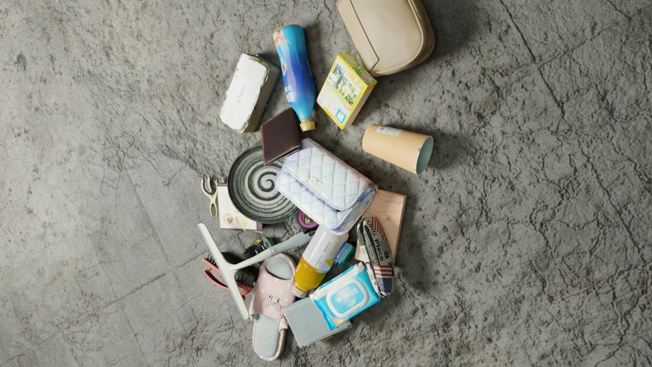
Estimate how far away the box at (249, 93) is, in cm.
105.1
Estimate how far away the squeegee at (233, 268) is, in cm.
104.4
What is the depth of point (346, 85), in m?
0.91
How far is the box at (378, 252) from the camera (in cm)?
93.8
